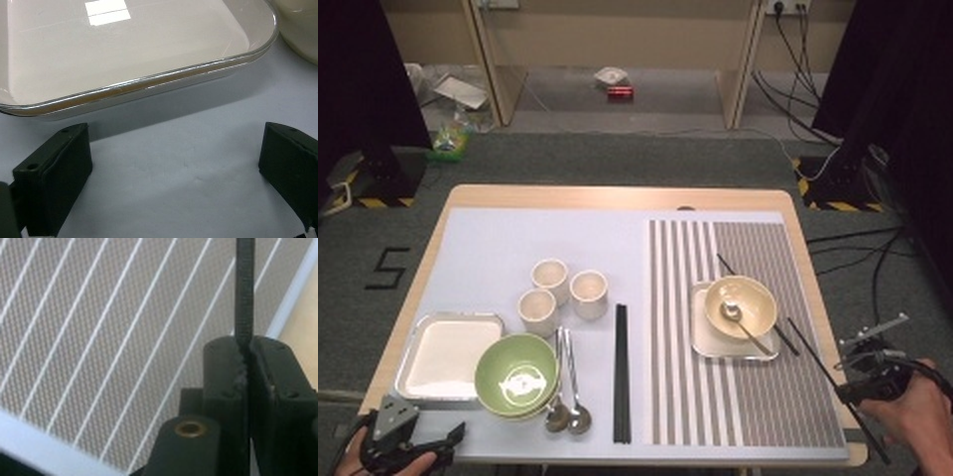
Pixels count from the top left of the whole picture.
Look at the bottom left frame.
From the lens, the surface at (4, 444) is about 174 millimetres away.
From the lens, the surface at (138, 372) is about 164 millimetres away.
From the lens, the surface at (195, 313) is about 158 millimetres away.
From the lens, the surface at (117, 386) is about 166 millimetres away.
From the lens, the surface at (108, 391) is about 167 millimetres away.
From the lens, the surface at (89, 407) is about 168 millimetres away.
